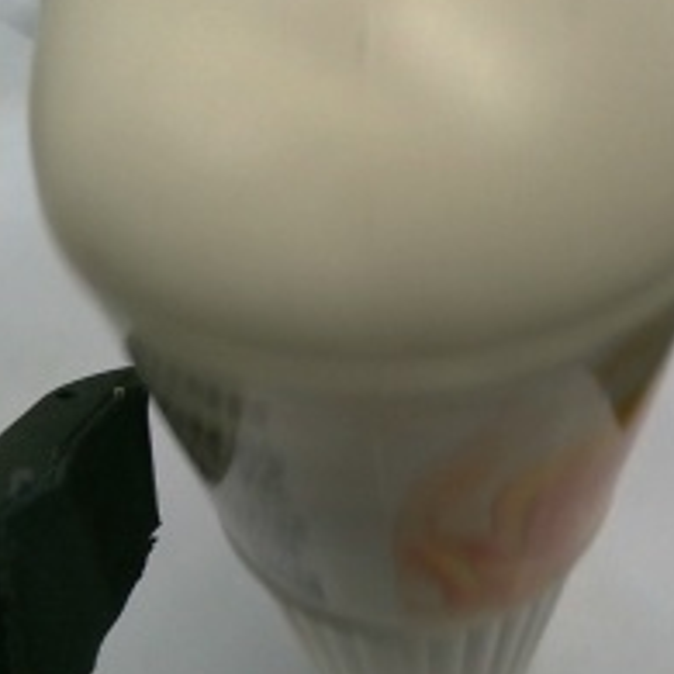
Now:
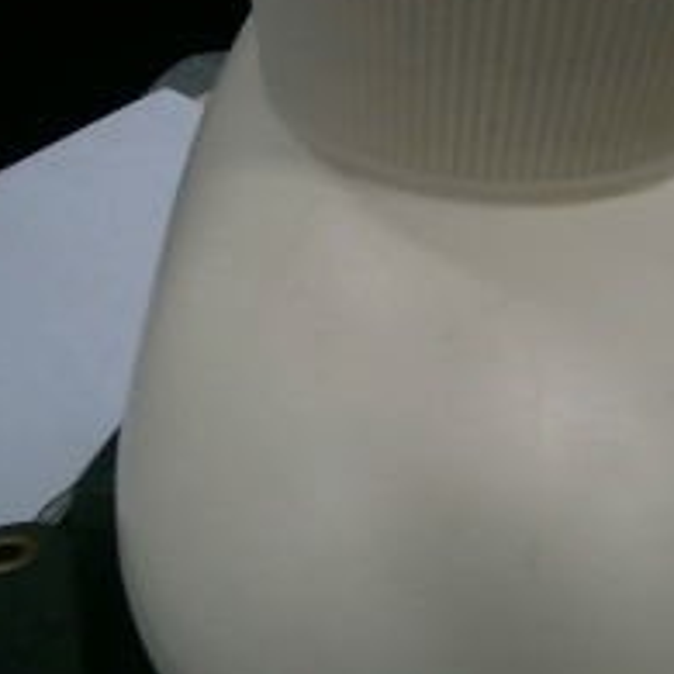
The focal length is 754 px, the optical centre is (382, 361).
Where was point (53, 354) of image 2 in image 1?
out of view
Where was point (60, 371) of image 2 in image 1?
out of view
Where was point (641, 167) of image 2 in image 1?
out of view
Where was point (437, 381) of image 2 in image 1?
out of view
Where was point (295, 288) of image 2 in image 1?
out of view
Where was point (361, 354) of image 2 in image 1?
out of view
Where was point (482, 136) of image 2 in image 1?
out of view
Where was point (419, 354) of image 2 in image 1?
out of view
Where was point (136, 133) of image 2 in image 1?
out of view
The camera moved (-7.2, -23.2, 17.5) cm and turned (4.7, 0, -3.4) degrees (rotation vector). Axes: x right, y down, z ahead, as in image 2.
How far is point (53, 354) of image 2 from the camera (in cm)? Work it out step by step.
Same point in image 1: out of view, so can't triangulate
Depth ≈ 28.7 cm
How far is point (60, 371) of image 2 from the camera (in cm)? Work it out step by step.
Same point in image 1: out of view, so can't triangulate
Depth ≈ 28.1 cm
